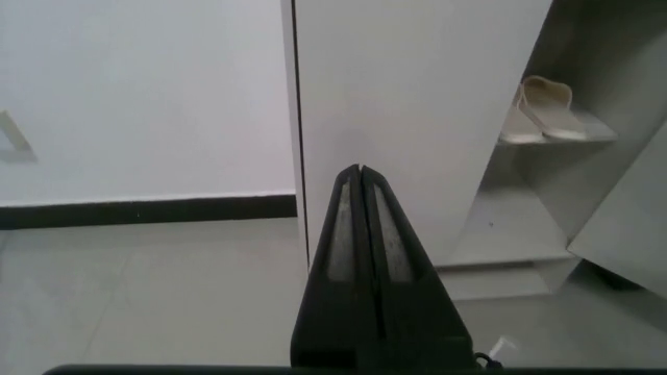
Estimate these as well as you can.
What's the depth of the point @ column 544, row 108 in this frame? I'd estimate 54.1 centimeters.
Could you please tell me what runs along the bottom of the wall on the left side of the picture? It is a black skirting board.
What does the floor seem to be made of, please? The floor seems to be made of smooth, pale tiles.
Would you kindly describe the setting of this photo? It is an indoor space with a white wall, a pale floor and an open white cabinet.
What's the distance to the pale floor @ column 136, row 293 from the camera position? That's 70.5 centimeters.
Depth ordering question: the surface at column 80, row 248 in front of the surface at column 392, row 64 relative to the camera? Nope.
